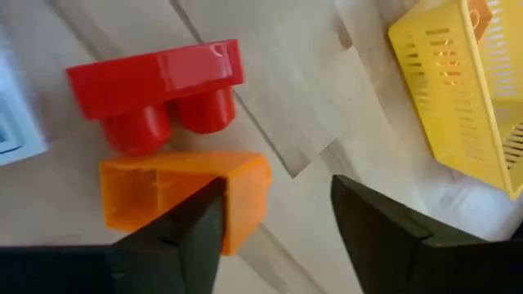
The width across the red block at <155, 77> works out to 36mm.
From the red block at <155, 77> to the orange block at <237, 184> it is 50mm.
Based on the photo, the length of the red block at <155, 77> is estimated at 56mm.
